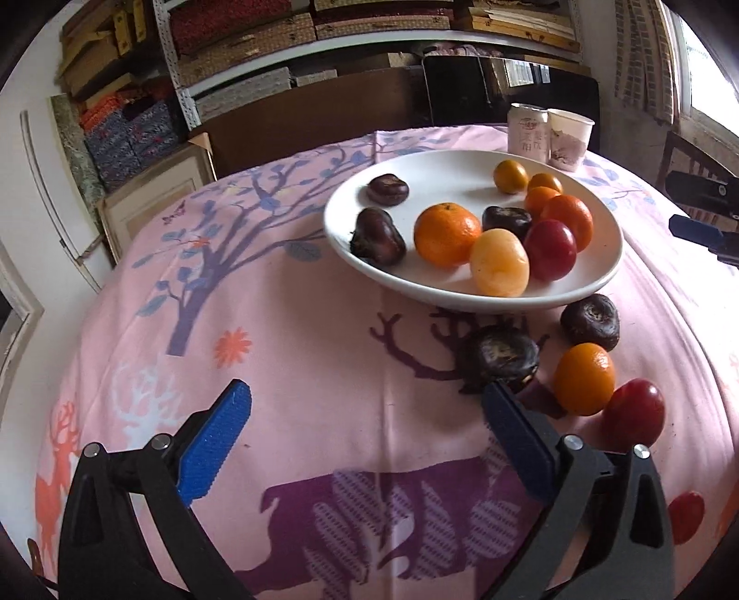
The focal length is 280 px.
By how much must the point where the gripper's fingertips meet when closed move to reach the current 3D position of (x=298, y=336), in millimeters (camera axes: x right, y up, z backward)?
(-44, 14, -50)

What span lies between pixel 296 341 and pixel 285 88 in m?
1.12

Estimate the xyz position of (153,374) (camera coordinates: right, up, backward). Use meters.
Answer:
(-0.169, -0.056, -0.175)

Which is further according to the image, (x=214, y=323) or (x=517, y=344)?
(x=214, y=323)

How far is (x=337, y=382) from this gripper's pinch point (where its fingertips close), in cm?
2.9

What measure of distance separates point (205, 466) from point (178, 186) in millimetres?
1186

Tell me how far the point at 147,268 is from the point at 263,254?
0.20m

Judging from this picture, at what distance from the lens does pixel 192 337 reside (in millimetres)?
197

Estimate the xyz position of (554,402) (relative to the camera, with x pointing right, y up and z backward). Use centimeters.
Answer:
(9.9, -5.2, -12.0)

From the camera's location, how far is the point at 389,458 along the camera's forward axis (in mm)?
121

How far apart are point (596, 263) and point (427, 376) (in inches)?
6.09

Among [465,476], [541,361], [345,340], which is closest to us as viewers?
[465,476]

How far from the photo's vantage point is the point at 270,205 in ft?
1.12

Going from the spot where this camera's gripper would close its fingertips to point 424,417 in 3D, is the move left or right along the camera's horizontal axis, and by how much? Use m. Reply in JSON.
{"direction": "right", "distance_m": 0.030}

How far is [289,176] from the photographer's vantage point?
401 millimetres

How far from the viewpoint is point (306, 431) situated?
13.6 cm

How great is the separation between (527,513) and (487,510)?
20mm

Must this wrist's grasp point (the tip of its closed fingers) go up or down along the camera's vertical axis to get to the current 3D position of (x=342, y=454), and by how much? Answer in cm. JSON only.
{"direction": "down", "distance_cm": 3.9}

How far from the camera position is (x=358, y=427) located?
5.28 inches

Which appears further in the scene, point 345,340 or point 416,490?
point 345,340

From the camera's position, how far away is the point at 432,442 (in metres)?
0.12

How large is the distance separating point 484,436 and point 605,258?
158mm

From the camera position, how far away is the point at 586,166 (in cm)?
29.9

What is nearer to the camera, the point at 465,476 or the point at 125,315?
the point at 465,476

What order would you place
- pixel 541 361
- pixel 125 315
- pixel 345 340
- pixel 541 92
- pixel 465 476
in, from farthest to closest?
pixel 541 92, pixel 125 315, pixel 345 340, pixel 541 361, pixel 465 476

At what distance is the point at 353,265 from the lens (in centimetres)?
16.8

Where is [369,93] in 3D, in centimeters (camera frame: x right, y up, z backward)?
(1.5, 79.2, -85.4)
